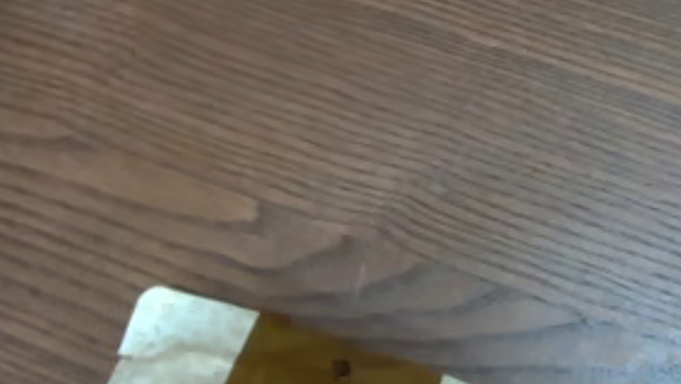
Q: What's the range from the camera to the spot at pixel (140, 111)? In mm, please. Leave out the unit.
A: 338
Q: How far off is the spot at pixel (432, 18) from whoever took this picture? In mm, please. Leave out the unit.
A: 325
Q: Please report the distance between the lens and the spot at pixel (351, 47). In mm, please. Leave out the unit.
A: 328
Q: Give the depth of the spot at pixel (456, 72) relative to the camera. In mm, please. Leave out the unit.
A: 318
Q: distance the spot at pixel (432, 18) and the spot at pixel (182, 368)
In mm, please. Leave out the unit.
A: 165
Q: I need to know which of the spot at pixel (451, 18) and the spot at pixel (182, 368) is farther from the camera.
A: spot at pixel (451, 18)
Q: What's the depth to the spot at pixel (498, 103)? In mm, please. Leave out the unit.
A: 311
